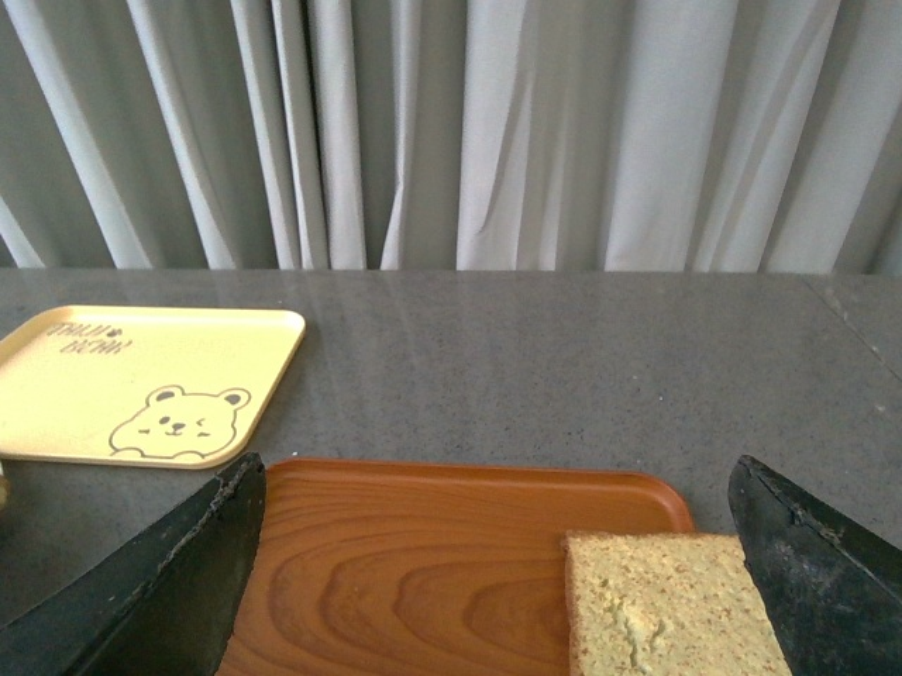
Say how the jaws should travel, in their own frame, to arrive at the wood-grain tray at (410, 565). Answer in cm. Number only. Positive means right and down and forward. (-3.4, 22.6, 15.9)
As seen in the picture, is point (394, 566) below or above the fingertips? Below.
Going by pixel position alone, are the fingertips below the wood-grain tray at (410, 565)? No.
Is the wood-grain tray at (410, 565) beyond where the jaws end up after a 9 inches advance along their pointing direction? No.
